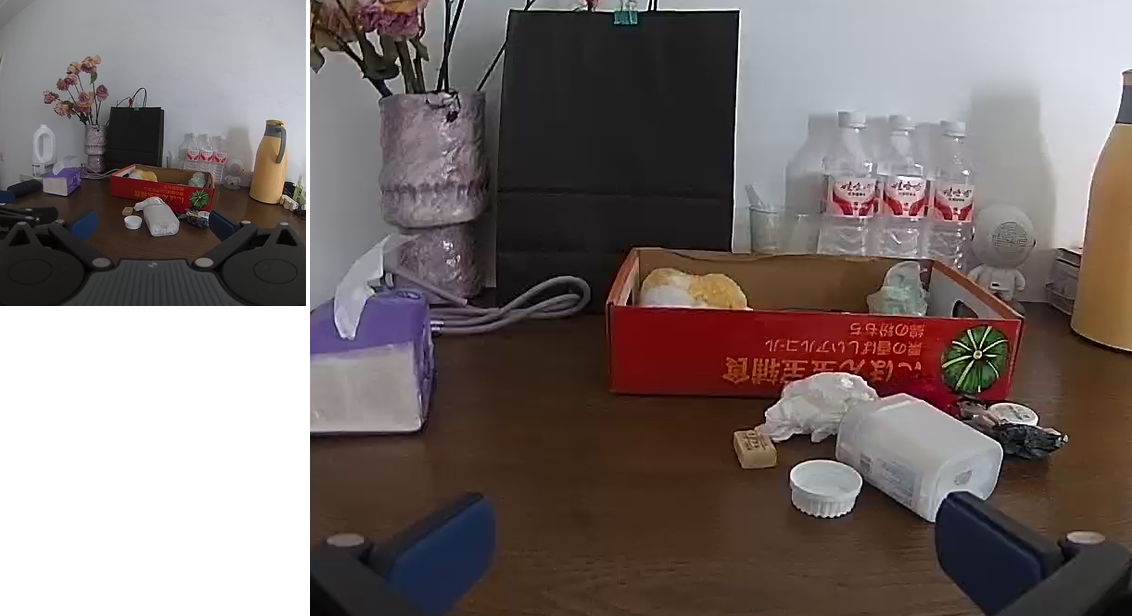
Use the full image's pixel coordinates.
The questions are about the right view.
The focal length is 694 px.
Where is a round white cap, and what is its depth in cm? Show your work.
Pixel: (823, 488)
Edges: (790, 488), (862, 488)
Apparent size = 862 - 790 = 72 px
Physical size ≈ 4.1 cm
Distance from the camera = focal length × physical size / apparent size = 694 × 4.1 / 72 = 39.5 cm
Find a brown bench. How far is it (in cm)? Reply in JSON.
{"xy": [627, 543], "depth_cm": 34.7}
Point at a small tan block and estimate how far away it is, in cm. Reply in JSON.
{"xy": [753, 448], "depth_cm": 42.7}
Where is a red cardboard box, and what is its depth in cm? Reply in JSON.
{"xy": [813, 346], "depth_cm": 51.3}
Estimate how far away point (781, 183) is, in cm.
83.1
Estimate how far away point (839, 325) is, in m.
0.509
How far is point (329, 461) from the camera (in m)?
0.395
